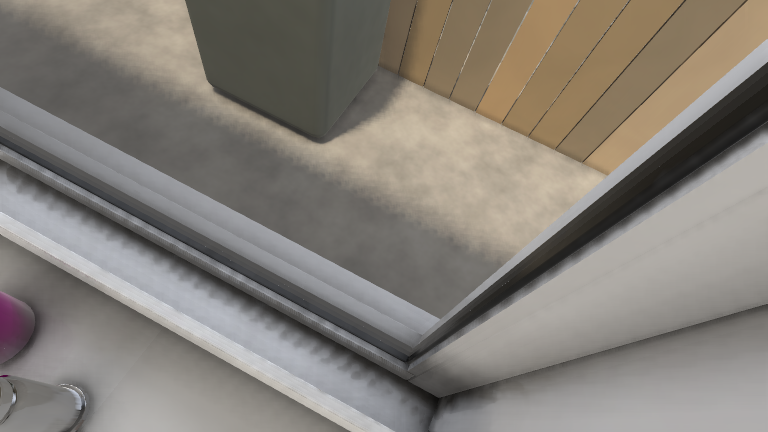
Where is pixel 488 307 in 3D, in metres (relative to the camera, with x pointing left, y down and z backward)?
(-0.082, 0.072, -0.305)

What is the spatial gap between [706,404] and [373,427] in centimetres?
25.6

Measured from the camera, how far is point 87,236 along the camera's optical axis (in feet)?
1.997

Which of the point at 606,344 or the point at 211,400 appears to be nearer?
the point at 606,344

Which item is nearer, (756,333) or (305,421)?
(756,333)

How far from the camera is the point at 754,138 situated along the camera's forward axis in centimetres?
12.7

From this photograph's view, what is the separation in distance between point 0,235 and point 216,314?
10.77 inches

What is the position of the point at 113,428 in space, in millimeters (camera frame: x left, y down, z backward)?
(281, 221, -405)

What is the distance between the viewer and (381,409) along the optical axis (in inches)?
22.15

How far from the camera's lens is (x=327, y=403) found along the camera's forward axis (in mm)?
353

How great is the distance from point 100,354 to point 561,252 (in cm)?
48.8

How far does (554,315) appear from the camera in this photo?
0.254m

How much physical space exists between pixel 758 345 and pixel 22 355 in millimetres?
615

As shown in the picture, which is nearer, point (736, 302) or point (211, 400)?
point (736, 302)

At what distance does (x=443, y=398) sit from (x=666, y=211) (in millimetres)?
488

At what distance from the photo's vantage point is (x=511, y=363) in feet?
1.150

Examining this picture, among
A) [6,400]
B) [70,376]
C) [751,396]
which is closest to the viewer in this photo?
[751,396]

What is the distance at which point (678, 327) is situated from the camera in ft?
0.682

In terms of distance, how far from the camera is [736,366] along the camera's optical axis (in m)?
0.170

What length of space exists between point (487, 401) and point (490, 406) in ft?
0.044

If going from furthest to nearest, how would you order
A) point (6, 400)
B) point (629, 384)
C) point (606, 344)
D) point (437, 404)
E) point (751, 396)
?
point (437, 404) > point (6, 400) > point (606, 344) > point (629, 384) > point (751, 396)

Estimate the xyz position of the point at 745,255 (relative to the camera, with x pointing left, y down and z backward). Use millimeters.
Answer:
(-144, 16, -155)

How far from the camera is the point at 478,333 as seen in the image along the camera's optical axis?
33.2cm
